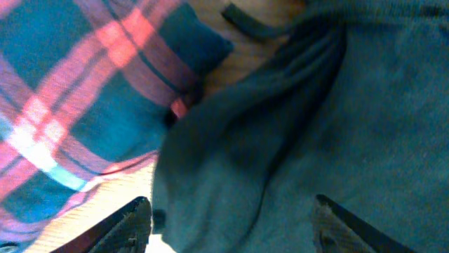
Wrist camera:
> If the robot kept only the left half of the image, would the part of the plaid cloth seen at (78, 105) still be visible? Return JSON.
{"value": "yes"}
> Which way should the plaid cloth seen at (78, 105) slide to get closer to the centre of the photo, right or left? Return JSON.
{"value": "right"}
